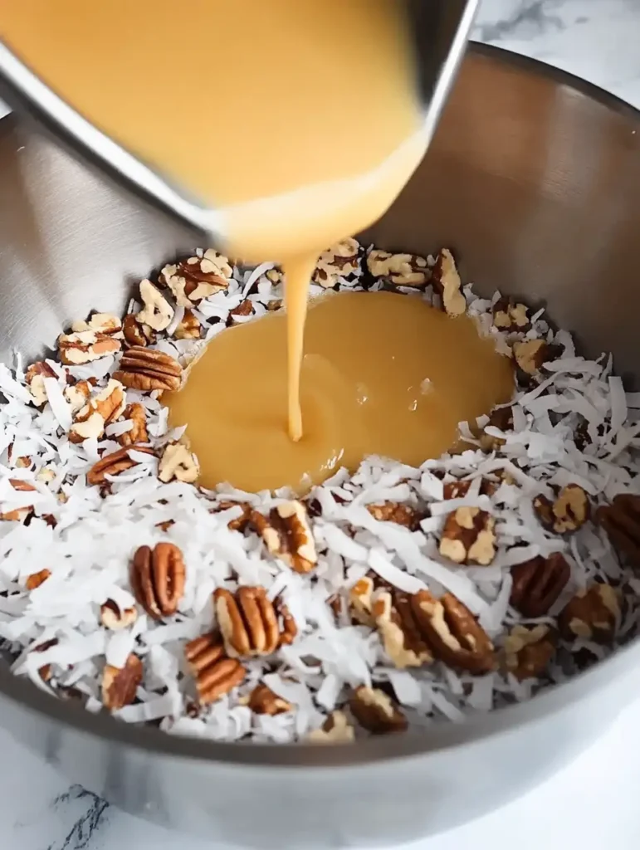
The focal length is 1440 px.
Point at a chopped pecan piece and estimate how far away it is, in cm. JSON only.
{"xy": [453, 632], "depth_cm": 36.3}
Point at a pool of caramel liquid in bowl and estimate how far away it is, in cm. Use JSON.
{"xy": [343, 391], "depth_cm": 43.5}
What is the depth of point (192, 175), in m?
0.357
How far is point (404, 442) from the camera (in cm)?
42.3
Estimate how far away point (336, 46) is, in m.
0.371
